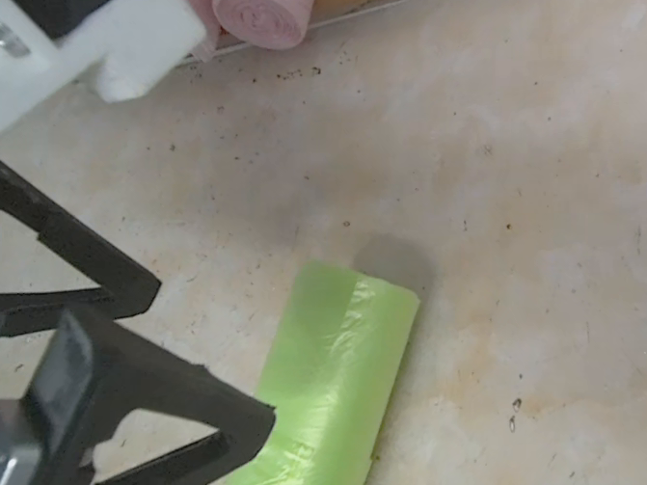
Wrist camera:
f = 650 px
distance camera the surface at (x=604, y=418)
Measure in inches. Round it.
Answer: About 9 inches from the camera.
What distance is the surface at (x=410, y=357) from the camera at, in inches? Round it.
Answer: The camera is 11 inches from the surface at (x=410, y=357).
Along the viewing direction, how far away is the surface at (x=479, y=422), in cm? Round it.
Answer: About 25 centimeters.
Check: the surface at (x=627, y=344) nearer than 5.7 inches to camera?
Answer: no
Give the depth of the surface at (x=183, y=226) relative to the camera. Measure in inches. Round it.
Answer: Maybe 14 inches.
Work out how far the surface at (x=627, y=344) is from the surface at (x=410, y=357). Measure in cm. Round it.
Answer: I get 9 centimeters.
